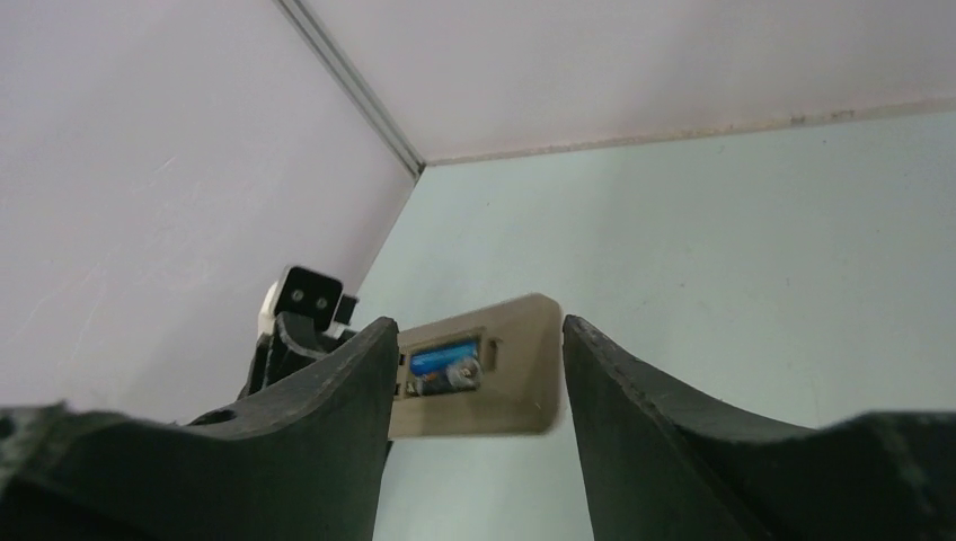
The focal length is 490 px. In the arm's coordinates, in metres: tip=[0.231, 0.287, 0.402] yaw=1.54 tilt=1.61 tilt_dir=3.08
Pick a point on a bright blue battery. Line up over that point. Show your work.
Bright blue battery: pixel (433, 360)
Spot straight below the gripper: (512, 361)
Error right in the picture ≈ -0.039 m
Error up in the picture ≈ 0.016 m
Picture right, in the arm's axes = (cos(yaw), sin(yaw)) = (cos(1.54), sin(1.54)) = (0.031, 1.000)
Picture up, in the arm's axes = (-sin(yaw), cos(yaw)) = (-1.000, 0.031)
Move = error right · picture right + error up · picture up = -0.039 · (0.031, 1.000) + 0.016 · (-1.000, 0.031) = (-0.017, -0.039) m
Goal = tip + move = (0.231, 0.287) + (-0.017, -0.039) = (0.214, 0.248) m
Distance to move = √((-0.017)² + (-0.039)²) = 0.043 m
Lined up to begin with (within 0.02 m)? 0.043 ≥ 0.02, so no
